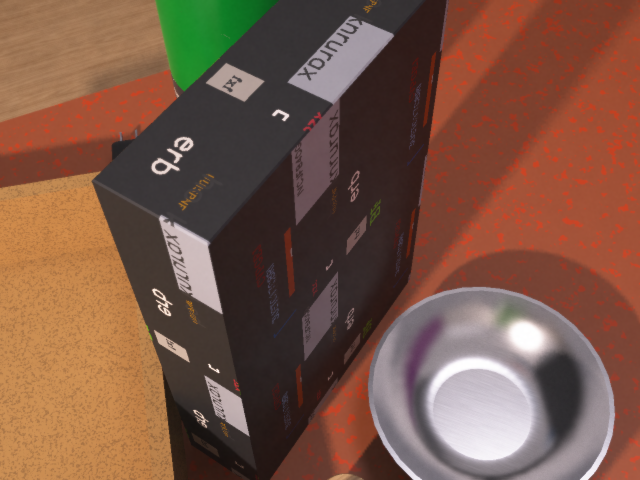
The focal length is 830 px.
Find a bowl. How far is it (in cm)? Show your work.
Position in the image: (490, 390)
Opposite edges: (368, 383), (609, 383)
Size in the image = 609 - 368 = 241 px
True size: about 15.2 cm
Depth = focal length * true size / size in the image = 830 * 15.2 / 241 = 52.3 cm
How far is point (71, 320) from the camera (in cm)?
59.5
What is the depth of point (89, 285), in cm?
61.2
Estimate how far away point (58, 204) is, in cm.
58.2
